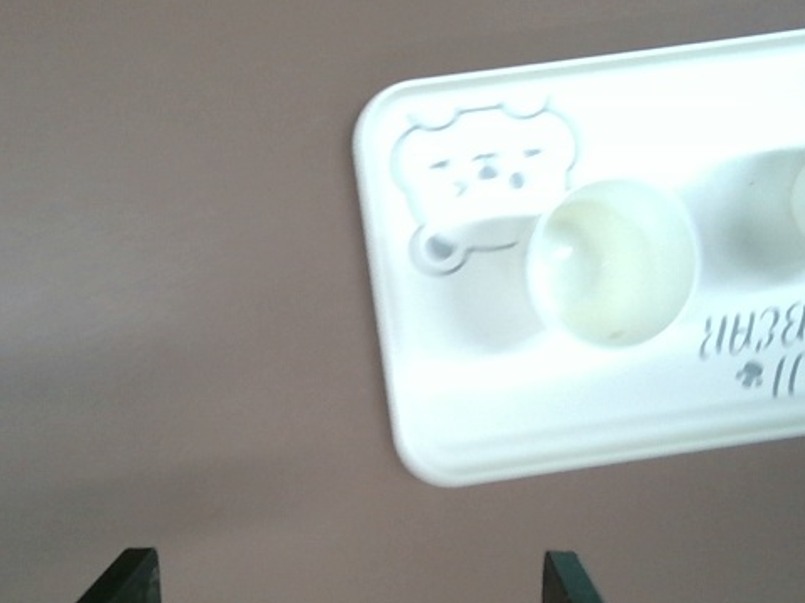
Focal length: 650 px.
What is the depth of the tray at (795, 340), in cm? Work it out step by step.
True span ≈ 22.4 cm
Opposite edges: (629, 53), (682, 451)
Span in pixels = √((682 − 629)² + (451 − 53)²) = 402 px
Distance = focal length × true span / span in pixels = 650 × 22.4 / 402 = 36.2 cm
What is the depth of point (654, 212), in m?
0.316
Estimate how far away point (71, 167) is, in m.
0.353
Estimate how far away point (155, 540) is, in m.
0.375
